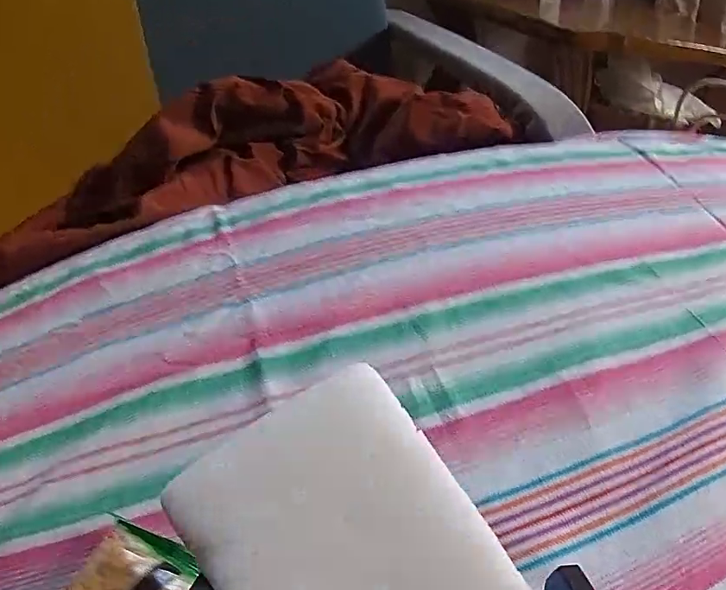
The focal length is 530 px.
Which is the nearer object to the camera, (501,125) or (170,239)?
(170,239)

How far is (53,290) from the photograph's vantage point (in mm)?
316

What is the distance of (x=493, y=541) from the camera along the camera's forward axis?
9.7cm

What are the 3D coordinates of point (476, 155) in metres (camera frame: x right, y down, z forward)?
(0.084, -0.110, 0.393)

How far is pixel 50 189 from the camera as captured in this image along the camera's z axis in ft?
2.489

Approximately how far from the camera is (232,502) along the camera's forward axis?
3.96 inches

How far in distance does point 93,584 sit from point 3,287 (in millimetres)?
282

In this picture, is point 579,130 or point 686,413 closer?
point 686,413

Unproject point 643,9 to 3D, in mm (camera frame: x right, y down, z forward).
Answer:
(582, -674, 935)

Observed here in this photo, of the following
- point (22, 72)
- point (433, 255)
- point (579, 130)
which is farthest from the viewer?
point (22, 72)

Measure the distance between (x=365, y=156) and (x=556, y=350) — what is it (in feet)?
1.150

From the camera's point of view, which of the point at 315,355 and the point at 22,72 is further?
the point at 22,72

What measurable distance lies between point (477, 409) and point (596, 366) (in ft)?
0.210

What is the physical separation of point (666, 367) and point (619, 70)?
2.615ft

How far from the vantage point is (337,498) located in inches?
3.96

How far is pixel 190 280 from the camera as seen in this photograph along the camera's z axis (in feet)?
0.994

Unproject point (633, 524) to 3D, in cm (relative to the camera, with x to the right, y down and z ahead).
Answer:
(10.5, 8.4, 17.1)

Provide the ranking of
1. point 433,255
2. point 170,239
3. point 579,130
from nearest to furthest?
point 433,255 < point 170,239 < point 579,130

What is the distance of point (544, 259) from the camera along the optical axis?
0.293 meters

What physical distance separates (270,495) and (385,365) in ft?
0.472

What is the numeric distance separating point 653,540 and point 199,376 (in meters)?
0.214

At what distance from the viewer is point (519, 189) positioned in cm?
35.3

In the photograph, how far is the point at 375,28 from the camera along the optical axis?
795 millimetres
